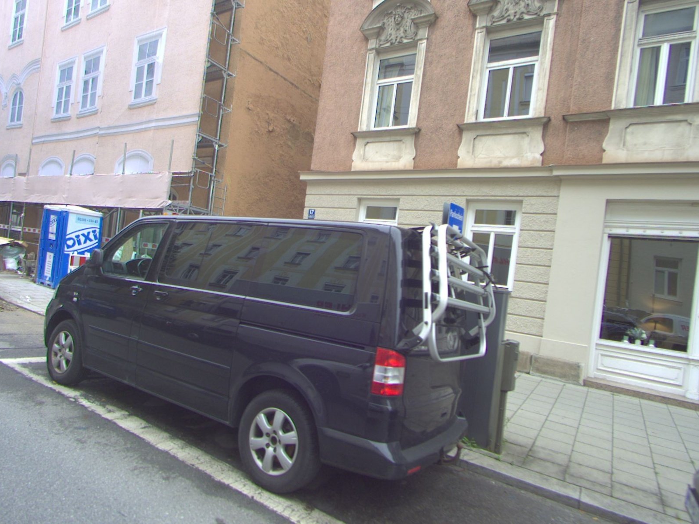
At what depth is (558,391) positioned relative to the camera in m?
7.10

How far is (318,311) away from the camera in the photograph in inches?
118

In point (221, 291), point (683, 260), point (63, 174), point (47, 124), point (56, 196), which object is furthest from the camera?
point (47, 124)

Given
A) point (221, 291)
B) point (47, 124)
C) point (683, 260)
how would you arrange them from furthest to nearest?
1. point (47, 124)
2. point (683, 260)
3. point (221, 291)

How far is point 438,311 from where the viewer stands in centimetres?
269

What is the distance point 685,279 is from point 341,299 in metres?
12.6

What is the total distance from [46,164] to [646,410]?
19.6 metres

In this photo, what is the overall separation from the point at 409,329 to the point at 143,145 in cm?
1292

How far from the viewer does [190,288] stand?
360cm

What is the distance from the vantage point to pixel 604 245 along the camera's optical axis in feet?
26.5

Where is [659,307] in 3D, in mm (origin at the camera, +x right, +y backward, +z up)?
(8290, -12026, -1179)

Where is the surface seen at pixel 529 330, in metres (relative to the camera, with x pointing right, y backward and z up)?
(3.44, -8.44, -1.27)

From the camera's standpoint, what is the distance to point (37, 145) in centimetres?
1670

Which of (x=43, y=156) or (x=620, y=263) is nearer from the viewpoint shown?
(x=620, y=263)

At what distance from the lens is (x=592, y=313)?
793 centimetres

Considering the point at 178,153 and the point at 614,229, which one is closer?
the point at 614,229

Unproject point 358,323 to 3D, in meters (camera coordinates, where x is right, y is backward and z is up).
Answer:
(0.06, -2.77, -0.38)

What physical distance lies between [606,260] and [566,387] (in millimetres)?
2417

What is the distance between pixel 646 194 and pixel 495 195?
8.10ft

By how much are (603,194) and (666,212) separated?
1004 millimetres

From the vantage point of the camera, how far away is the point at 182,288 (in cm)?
366

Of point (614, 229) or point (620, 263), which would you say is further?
point (620, 263)

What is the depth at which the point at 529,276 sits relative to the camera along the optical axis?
28.0 ft
